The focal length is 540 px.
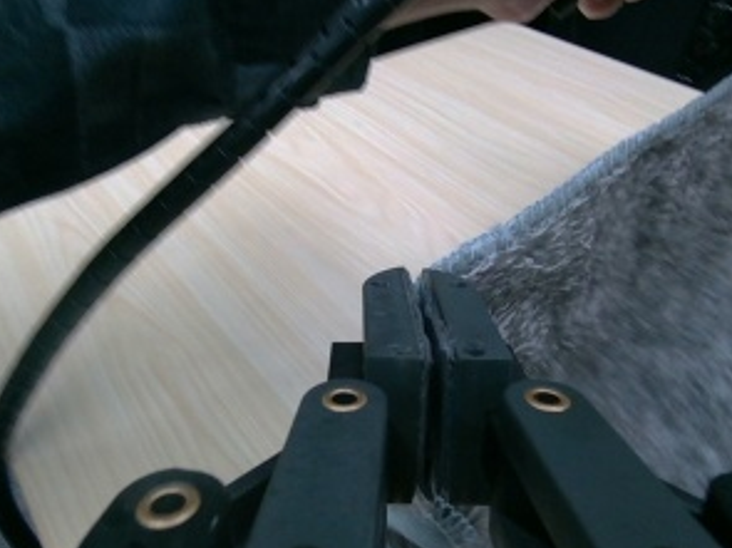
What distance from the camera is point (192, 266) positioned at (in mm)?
326

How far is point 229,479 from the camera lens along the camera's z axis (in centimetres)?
22.9

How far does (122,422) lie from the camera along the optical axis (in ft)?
0.816

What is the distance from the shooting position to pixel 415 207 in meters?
0.372

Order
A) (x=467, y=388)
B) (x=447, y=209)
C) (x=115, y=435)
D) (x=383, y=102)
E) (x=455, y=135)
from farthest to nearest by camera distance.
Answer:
(x=383, y=102) → (x=455, y=135) → (x=447, y=209) → (x=115, y=435) → (x=467, y=388)

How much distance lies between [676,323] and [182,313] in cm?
26.2

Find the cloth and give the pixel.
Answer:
(646, 288)

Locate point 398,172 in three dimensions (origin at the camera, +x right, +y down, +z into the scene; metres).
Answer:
(0.024, -0.076, 0.403)

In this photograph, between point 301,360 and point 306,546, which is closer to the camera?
point 306,546

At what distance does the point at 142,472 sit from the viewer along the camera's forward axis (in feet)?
0.758

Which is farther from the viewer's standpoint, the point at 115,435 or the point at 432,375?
the point at 115,435

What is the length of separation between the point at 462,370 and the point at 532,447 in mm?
16

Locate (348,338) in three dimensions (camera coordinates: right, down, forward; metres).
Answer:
(-0.009, 0.034, 0.287)

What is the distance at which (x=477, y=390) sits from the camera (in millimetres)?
76

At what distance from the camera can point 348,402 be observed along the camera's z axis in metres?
0.072

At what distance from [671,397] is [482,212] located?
165 millimetres

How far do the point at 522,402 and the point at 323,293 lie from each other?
0.805ft

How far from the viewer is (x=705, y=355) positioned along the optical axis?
0.273 metres
